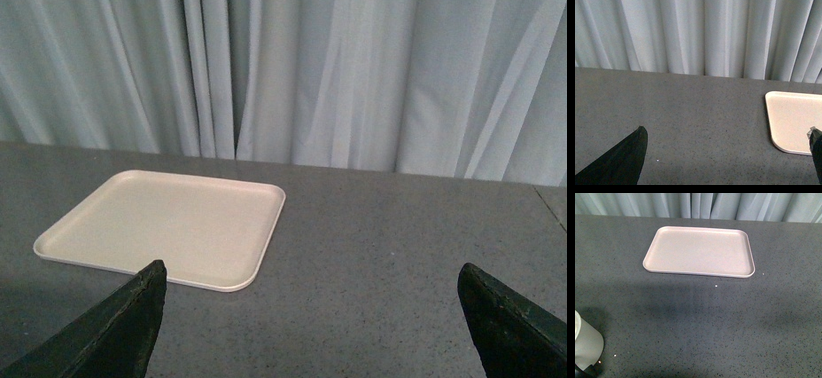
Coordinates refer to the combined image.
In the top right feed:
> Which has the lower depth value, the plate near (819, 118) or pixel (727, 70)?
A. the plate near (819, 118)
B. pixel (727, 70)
A
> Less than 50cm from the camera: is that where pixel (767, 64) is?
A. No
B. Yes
A
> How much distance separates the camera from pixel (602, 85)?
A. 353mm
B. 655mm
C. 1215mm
B
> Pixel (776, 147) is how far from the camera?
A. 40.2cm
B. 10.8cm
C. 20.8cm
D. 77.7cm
A
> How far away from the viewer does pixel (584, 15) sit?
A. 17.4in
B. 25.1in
B
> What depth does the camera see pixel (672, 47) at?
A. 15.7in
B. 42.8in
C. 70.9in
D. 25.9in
D
